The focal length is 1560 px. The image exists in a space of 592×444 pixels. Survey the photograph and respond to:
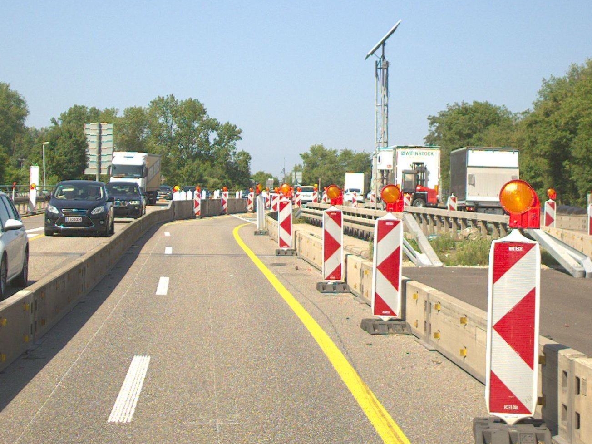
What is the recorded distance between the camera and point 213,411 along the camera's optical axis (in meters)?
10.4

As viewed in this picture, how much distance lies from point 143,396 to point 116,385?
0.67 meters

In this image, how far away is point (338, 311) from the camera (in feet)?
61.5

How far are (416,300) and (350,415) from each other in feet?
20.3

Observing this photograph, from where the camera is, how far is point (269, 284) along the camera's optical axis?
2359cm

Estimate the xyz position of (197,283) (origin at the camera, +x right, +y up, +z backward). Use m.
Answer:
(-1.49, -0.93, -23.44)

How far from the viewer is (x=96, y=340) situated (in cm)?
1506

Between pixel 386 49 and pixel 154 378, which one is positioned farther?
pixel 386 49

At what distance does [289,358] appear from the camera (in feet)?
44.9

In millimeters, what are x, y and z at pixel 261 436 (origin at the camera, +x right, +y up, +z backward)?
(-211, -1291, -9463)

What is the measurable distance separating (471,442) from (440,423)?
2.12 ft

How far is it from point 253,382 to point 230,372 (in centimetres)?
74

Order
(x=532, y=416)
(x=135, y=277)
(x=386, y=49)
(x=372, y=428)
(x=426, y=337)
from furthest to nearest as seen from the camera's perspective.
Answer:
(x=386, y=49), (x=135, y=277), (x=426, y=337), (x=372, y=428), (x=532, y=416)

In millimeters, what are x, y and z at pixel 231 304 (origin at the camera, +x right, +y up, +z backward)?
(-823, -1043, -19835)

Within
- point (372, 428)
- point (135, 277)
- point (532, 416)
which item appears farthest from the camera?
point (135, 277)

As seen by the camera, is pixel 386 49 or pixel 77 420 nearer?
pixel 77 420

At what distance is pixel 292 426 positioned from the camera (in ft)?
32.2

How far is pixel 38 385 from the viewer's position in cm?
1171

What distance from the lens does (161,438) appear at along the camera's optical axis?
30.6 feet

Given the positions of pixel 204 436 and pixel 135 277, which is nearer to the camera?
pixel 204 436

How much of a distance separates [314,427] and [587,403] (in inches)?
71.0

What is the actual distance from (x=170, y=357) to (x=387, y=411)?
3652mm

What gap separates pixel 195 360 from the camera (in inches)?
528
